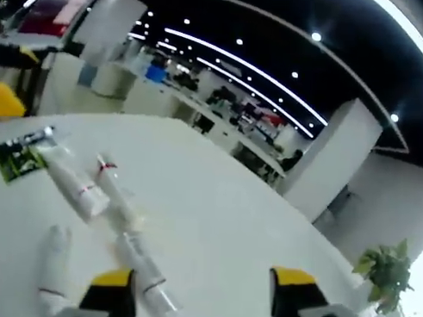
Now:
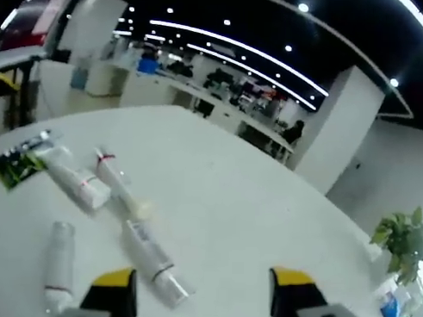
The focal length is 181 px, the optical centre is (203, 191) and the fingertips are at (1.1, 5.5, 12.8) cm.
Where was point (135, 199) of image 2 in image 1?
[133, 211]
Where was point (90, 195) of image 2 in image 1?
[89, 203]
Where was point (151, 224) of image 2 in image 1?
[146, 237]
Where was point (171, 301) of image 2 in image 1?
[161, 314]
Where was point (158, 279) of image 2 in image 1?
[149, 293]
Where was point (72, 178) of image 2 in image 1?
[72, 182]
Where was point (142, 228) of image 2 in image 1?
[138, 242]
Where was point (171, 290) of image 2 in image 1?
[160, 304]
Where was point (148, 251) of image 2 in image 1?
[142, 265]
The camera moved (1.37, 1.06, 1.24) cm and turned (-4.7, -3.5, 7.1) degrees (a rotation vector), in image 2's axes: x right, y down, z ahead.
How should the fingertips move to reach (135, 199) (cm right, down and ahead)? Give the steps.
Match in image 1: (133, 211)
Lens distortion: small
Without the rotation = (133, 211) rotated by (4.7, 3.5, -7.1) degrees = (148, 203)
Disparity in x = 148 − 135 = 13 px
Pixels from centre = 148 − 203 = -55 px
Depth = (focal length × move right − pixels from centre × move ahead) ÷ disparity = (181 × 1.37 − (-55) × 1.24) ÷ 13 = (247.97 − (-68.2)) ÷ 13 = 316.17 ÷ 13 = 24.3 cm
Right of the camera ≈ -9.6 cm
Down from the camera ≈ 1.2 cm
From the fingertips = (right, down, depth) − fingertips = (-9.6, 1.2, 24.3) − (1.1, 5.5, 12.8) = (-10.7, -4.3, 11.5) cm
Would closing now pinch that exact spot? no
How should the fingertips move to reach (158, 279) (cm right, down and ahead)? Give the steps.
Match in image 1: (149, 293)
Lens distortion: large, but it mostly cancels out here
Without the rotation = (149, 293) rotated by (4.7, 3.5, -7.1) degrees = (174, 278)
Disparity in x = 174 − 158 = 16 px
Pixels from centre = 174 − 203 = -29 px
Depth = (focal length × move right − pixels from centre × move ahead) ÷ disparity = (181 × 1.37 − (-29) × 1.24) ÷ 16 = (247.97 − (-35.96)) ÷ 16 = 283.93 ÷ 16 = 17.7 cm
Right of the camera ≈ -5.0 cm
Down from the camera ≈ 9.7 cm
From the fingertips = (right, down, depth) − fingertips = (-5.0, 9.7, 17.7) − (1.1, 5.5, 12.8) = (-6.1, 4.2, 4.9) cm
Would closing now pinch that exact spot? no
